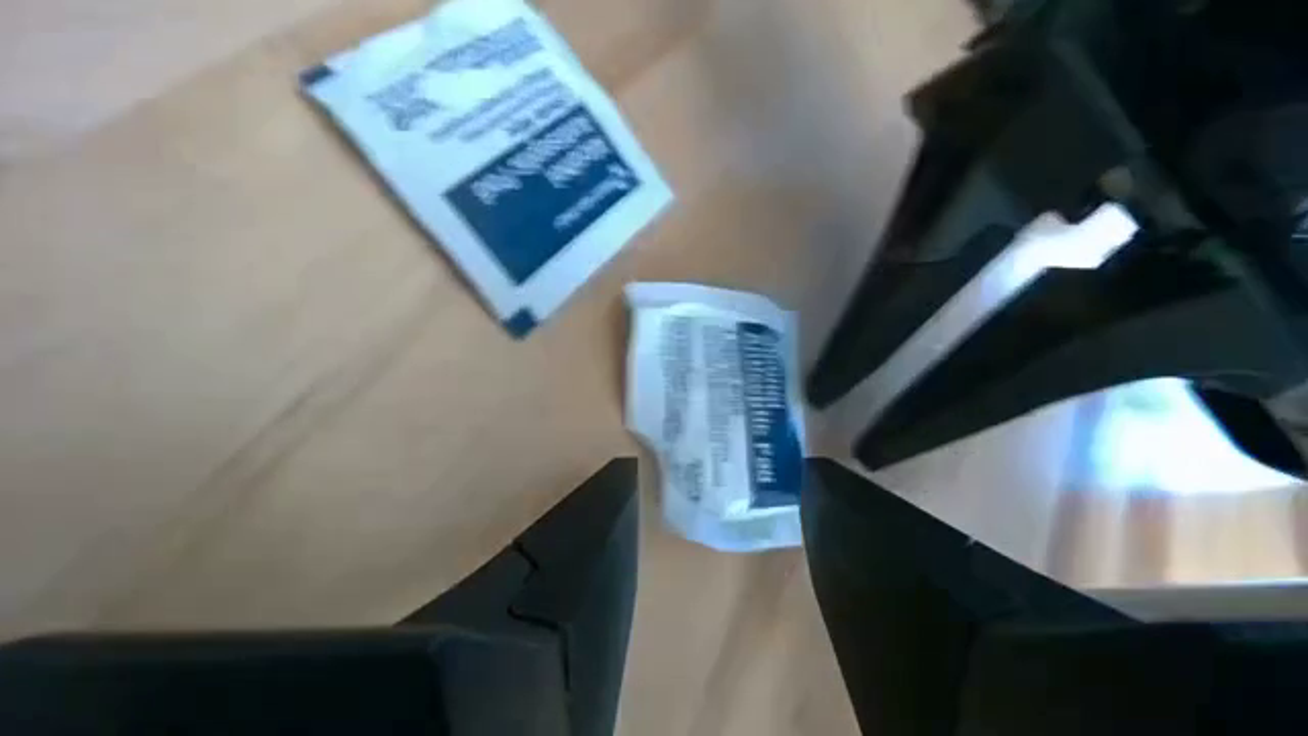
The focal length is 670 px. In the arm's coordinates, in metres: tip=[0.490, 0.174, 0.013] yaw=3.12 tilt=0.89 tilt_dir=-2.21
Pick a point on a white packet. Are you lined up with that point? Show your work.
White packet: at (464, 101)
Spot straight below the gripper: (672, 492)
Offset right in the image ≈ -0.046 m
Offset up in the image ≈ 0.062 m
Image right, in the arm's axes = (cos(yaw), sin(yaw)) = (cos(3.12), sin(3.12)) = (-1.000, 0.022)
Image up, in the arm's axes = (-sin(yaw), cos(yaw)) = (-0.022, -1.000)
Move = offset right × image right + offset up × image up = -0.046 × (-1.000, 0.022) + 0.062 × (-0.022, -1.000) = (0.045, -0.063) m
Goal = tip + move = (0.490, 0.174) + (0.045, -0.063) = (0.535, 0.111) m
Distance to move = √(0.045² + (-0.063)²) = 0.077 m
Lined up (within 0.02 m)? 0.077 ≥ 0.02, so no
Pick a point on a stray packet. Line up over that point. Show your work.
Stray packet: at (716, 409)
Spot straight below the gripper: (672, 492)
Offset right in the image ≈ 0.008 m
Offset up in the image ≈ 0.016 m
Image right, in the arm's axes = (cos(yaw), sin(yaw)) = (cos(3.12), sin(3.12)) = (-1.000, 0.022)
Image up, in the arm's axes = (-sin(yaw), cos(yaw)) = (-0.022, -1.000)
Move = offset right × image right + offset up × image up = 0.008 × (-1.000, 0.022) + 0.016 × (-0.022, -1.000) = (-0.008, -0.016) m
Goal = tip + move = (0.490, 0.174) + (-0.008, -0.016) = (0.482, 0.158) m
Distance to move = √((-0.008)² + (-0.016)²) = 0.018 m
Lined up before moving (within 0.02 m)? 0.018 < 0.02, so yes
